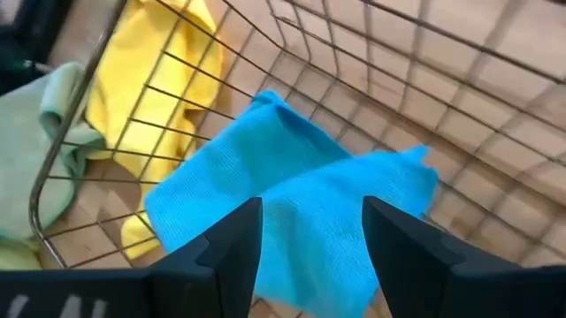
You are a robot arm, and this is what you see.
<question>Work out how far the gripper fingertips are from the towel located at column 20, row 113. Use cm.</question>
<answer>42 cm</answer>
<question>Work out how far the gripper fingertips are from the cloth located at column 133, row 52. Use cm.</question>
<answer>29 cm</answer>
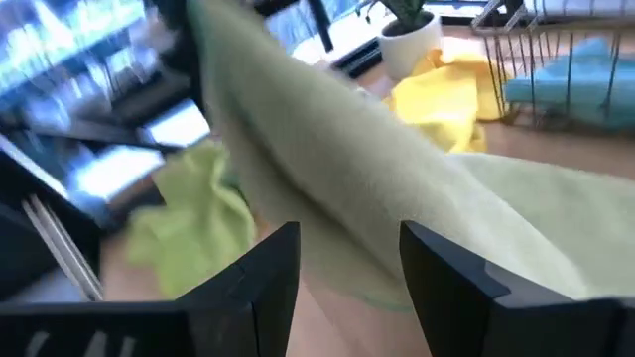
<question>Work out how far the gripper fingertips are from the blue towel located at column 596, row 113. Use cm.</question>
<answer>32 cm</answer>
<question>Work out how far the gripper fingertips are from the cloth located at column 192, row 234. Use cm.</question>
<answer>35 cm</answer>
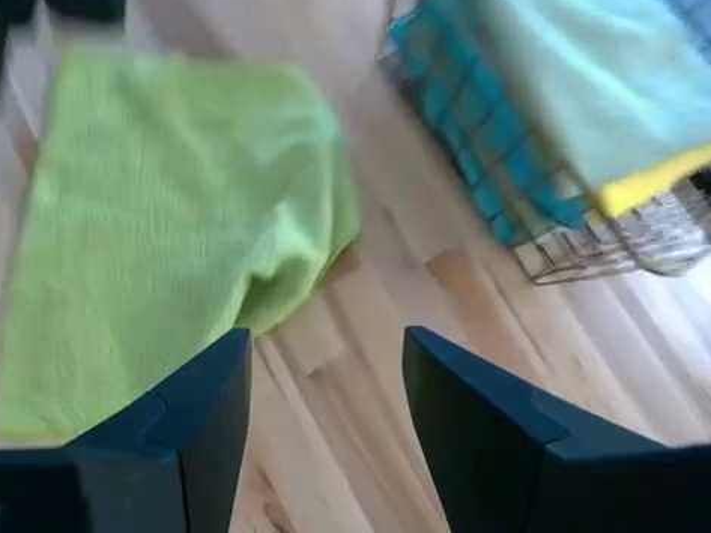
<question>Work out how far the gripper fingertips are from the lime green towel located at column 193, row 219. Use cm.</question>
<answer>27 cm</answer>
